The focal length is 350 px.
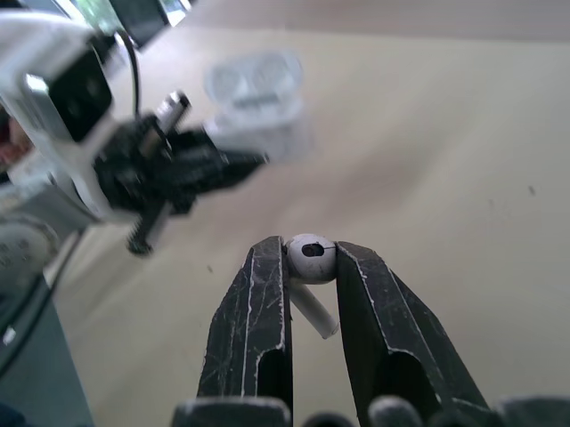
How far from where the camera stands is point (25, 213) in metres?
0.233

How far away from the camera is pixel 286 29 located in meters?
0.421

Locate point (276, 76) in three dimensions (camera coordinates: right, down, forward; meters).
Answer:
(-0.005, -0.069, 0.174)

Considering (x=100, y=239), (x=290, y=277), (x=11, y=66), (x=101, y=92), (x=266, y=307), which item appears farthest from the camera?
(x=100, y=239)

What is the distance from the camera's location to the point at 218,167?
194 millimetres

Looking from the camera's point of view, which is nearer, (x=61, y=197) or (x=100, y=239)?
(x=61, y=197)

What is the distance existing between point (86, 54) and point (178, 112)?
0.240 feet

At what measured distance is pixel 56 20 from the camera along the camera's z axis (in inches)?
6.87

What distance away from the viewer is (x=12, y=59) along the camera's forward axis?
0.514ft

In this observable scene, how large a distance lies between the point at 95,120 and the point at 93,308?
17.0 cm

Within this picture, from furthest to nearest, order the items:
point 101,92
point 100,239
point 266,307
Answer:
point 100,239 → point 101,92 → point 266,307

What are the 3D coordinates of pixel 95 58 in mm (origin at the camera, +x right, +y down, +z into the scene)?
(-99, -81, 178)

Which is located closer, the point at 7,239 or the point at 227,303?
the point at 227,303

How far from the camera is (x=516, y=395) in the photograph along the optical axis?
137mm

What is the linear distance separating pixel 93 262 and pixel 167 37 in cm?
46.1

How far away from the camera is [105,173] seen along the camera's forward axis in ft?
0.688

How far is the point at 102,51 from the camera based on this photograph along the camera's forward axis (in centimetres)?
18.8

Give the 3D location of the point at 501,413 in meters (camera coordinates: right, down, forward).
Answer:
(0.030, 0.028, 0.048)

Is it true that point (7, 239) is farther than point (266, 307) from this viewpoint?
Yes

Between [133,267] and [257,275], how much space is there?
10.01 inches

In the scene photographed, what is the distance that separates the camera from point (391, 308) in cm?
6.6

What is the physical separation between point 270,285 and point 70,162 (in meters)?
0.184
